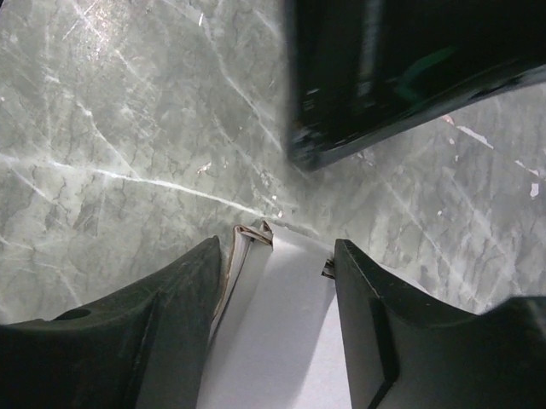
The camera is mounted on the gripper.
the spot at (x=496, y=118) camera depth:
7.3 inches
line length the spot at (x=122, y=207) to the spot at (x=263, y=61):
3.3 inches
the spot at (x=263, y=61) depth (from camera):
6.2 inches
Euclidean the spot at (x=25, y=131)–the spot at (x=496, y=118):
8.4 inches
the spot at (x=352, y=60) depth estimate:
3.7 inches
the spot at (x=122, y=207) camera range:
6.1 inches
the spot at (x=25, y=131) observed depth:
5.7 inches
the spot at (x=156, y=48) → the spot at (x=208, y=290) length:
3.8 inches
